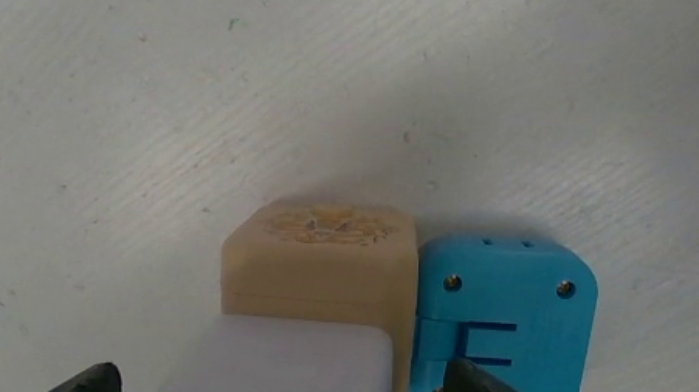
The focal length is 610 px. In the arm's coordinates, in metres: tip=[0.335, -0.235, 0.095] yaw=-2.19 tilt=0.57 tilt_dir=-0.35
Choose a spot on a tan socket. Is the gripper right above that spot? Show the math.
Tan socket: pixel (323, 262)
Where the gripper would land: (283, 366)
Offset right in the picture ≈ 0.006 m
Offset up in the picture ≈ 0.019 m
Picture right, in the arm's axes = (cos(yaw), sin(yaw)) = (cos(-2.19), sin(-2.19)) = (-0.580, -0.814)
Picture up, in the arm's axes = (-sin(yaw), cos(yaw)) = (0.814, -0.580)
Move = offset right × picture right + offset up × picture up = 0.006 × (-0.580, -0.814) + 0.019 × (0.814, -0.580) = (0.012, -0.016) m
Target = tip + move = (0.335, -0.235) + (0.012, -0.016) = (0.347, -0.251) m
Distance to move = √(0.012² + (-0.016)²) = 0.02000 m
Lined up (within 0.02 m)? 0.02000 ≥ 0.02, so no
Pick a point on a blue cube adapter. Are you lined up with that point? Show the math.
Blue cube adapter: pixel (504, 304)
Where the gripper would land: (283, 366)
Offset right in the picture ≈ 0.061 m
Offset up in the picture ≈ -0.001 m
Picture right, in the arm's axes = (cos(yaw), sin(yaw)) = (cos(-2.19), sin(-2.19)) = (-0.580, -0.814)
Picture up, in the arm's axes = (-sin(yaw), cos(yaw)) = (0.814, -0.580)
Move = offset right × picture right + offset up × picture up = 0.061 × (-0.580, -0.814) + (-0.001) × (0.814, -0.580) = (-0.036, -0.049) m
Target = tip + move = (0.335, -0.235) + (-0.036, -0.049) = (0.299, -0.284) m
Distance to move = √((-0.036)² + (-0.049)²) = 0.061 m
Lined up (within 0.02 m)? 0.061 ≥ 0.02, so no
